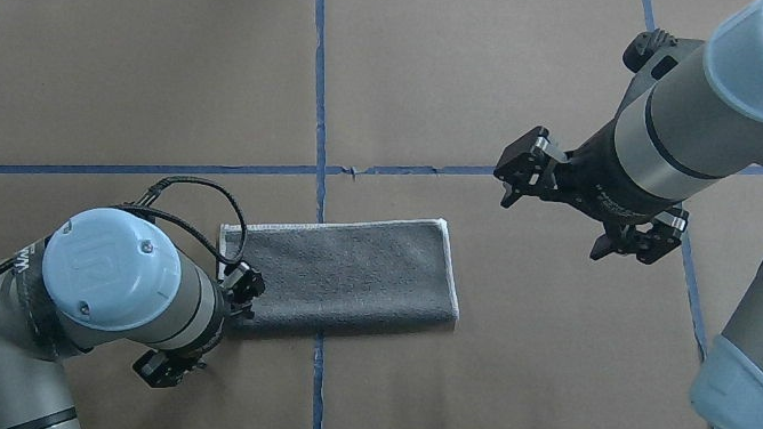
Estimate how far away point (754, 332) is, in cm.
46.1
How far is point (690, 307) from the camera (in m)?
0.84
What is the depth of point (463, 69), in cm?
94.5
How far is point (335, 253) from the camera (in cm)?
85.1
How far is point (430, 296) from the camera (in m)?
0.83
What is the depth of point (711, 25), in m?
0.97
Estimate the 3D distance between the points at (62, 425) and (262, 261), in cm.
34.7
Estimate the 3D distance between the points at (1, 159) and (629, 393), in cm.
72.4
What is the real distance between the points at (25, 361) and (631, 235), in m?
0.48
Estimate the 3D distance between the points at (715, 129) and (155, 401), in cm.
57.1
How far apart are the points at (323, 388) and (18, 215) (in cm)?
38.4
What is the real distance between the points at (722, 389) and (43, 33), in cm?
83.4
